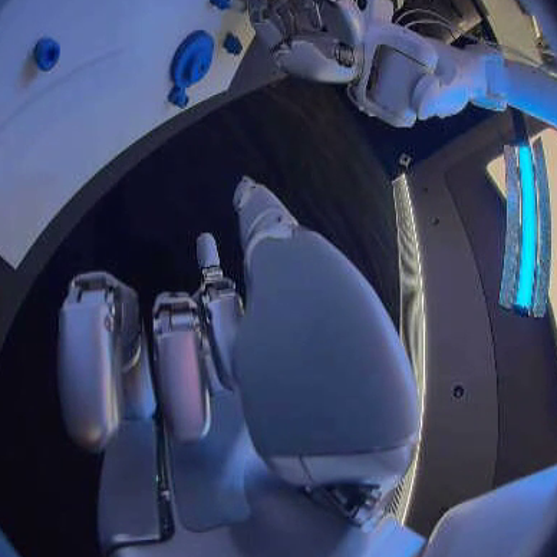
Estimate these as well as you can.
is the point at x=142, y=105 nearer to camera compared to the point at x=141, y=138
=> yes
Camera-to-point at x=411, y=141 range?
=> The z-distance from the camera to the point at x=411, y=141 is 1.873 m.
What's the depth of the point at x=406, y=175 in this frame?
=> From the lens, the point at x=406, y=175 is about 2.004 m away.
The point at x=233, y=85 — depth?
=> The point at x=233, y=85 appears at a camera distance of 0.334 m.
